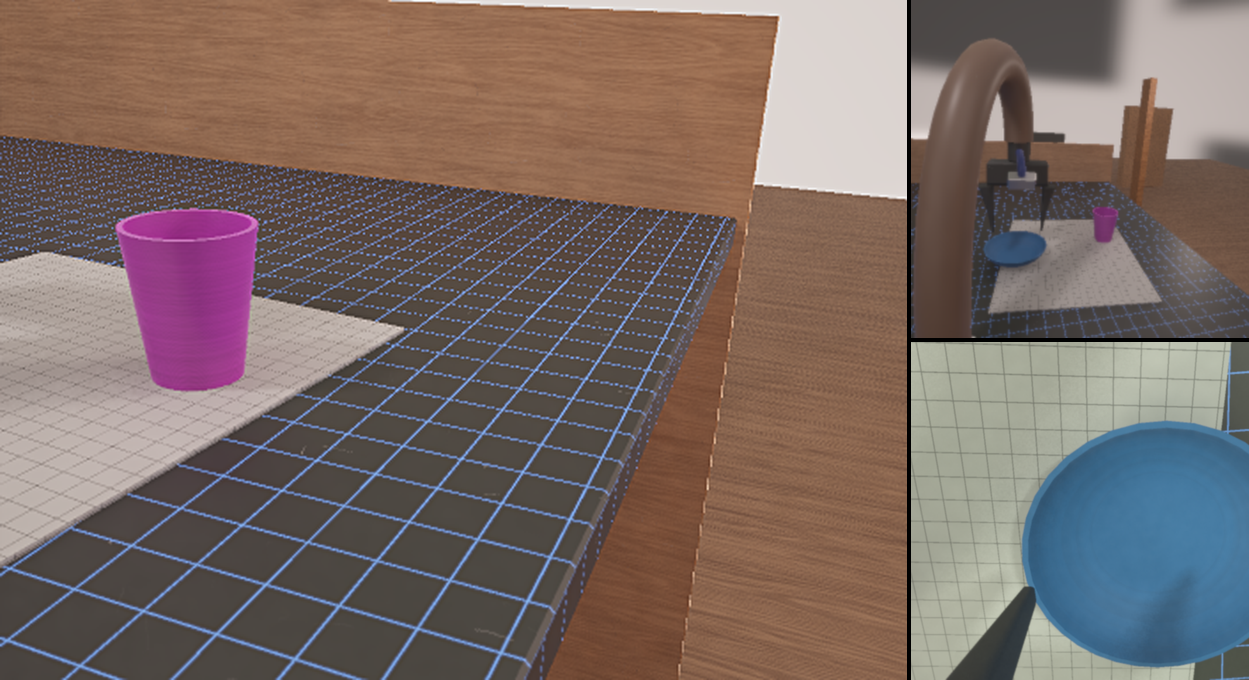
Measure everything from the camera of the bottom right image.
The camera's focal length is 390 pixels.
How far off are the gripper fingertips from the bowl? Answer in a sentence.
The gap between the jaw tips and the bowl is about 7 centimetres.

